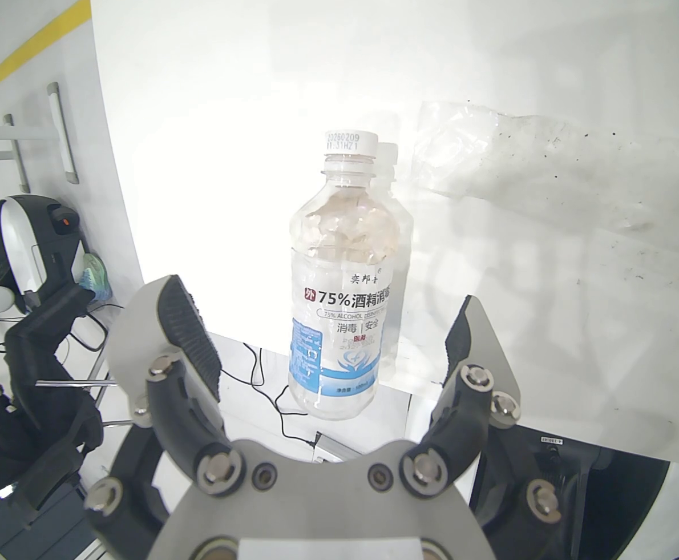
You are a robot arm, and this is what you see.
point [262, 221] camera depth = 23 cm
distance from camera to point [172, 173] = 25 cm
farther of point [195, 55] and point [287, 406] = point [287, 406]
sensor-to-point [404, 54] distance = 15 cm
true distance point [529, 420] to point [404, 54] = 25 cm
nearer the camera, point [529, 420] or point [422, 10] = point [422, 10]
